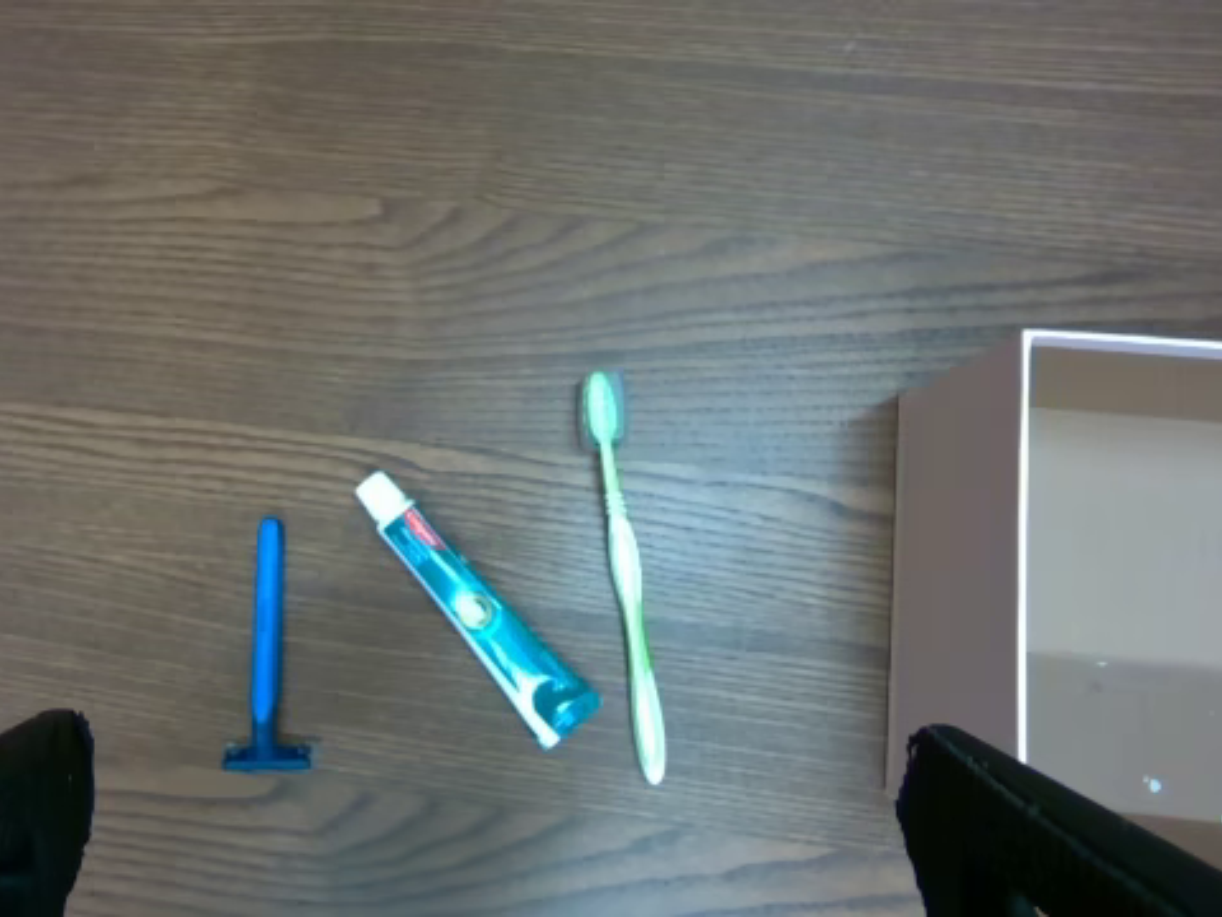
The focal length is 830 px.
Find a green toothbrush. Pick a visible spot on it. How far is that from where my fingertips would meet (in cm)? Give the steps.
Where the fingertips would meet: pixel (495, 754), depth ≈ 9.5 cm
Green toothbrush: pixel (627, 574), depth ≈ 37.7 cm
Ahead = object depth - fingertip depth = 37.7 - 9.5 = 28.2 cm
Right of the fingertips ≈ 5.7 cm
Down from the fingertips ≈ 1.8 cm
Straight-line distance = sqrt(ahead^2 + right^2 + down^2) = sqrt(28.2^2 + 5.7^2 + 1.8^2) = 28.8 cm
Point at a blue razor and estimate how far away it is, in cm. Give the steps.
Location: (268, 648)
Opposite edges: (267, 518), (267, 767)
Size in pixels = 767 - 518 = 249 px
Actual size ≈ 11.2 cm
Distance from the camera = focal length * actual size / size in pixels = 830 * 11.2 / 249 = 37.3 cm
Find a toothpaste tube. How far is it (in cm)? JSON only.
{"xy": [479, 612], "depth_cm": 36.9}
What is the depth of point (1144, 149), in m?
0.41
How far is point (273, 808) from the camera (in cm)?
37.7
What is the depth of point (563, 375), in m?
0.40
